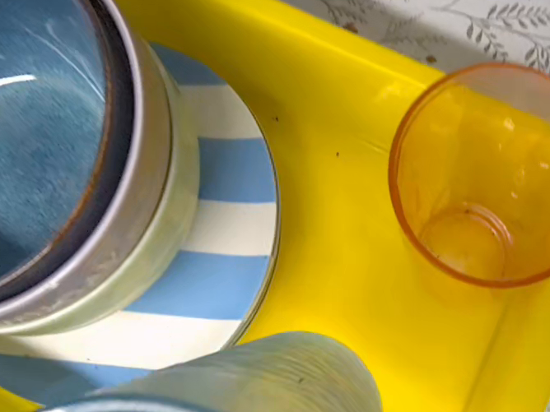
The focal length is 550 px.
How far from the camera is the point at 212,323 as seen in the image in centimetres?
31.2

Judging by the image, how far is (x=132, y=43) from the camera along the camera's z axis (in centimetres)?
24.8

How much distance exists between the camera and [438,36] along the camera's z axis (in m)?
0.382

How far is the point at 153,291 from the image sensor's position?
0.330 meters

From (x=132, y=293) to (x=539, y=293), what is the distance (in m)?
0.190

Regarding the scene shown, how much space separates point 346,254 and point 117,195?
0.158 meters

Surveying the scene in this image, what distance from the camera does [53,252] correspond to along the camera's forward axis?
0.750 ft

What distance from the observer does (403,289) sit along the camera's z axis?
33.4 centimetres

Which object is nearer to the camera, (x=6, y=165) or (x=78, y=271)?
(x=78, y=271)

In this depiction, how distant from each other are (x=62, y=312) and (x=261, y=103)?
18.6 cm

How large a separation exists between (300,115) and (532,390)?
22.0 cm

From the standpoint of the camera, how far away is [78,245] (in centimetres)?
23.2

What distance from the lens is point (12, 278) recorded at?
0.744ft

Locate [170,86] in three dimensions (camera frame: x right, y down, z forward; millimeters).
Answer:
(-44, -49, 282)

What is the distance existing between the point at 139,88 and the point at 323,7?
204 mm

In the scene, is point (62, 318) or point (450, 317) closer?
point (62, 318)

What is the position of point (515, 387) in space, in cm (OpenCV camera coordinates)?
(10.4, 7.4, 22.0)

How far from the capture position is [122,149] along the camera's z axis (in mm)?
237

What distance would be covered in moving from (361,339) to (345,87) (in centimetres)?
13.8

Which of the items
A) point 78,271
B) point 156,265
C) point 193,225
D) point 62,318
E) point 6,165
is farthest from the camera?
point 193,225

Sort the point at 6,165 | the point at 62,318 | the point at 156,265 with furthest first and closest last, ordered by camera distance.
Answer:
the point at 6,165, the point at 156,265, the point at 62,318

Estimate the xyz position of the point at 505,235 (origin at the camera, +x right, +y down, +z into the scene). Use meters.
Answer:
(0.144, 0.017, 0.328)
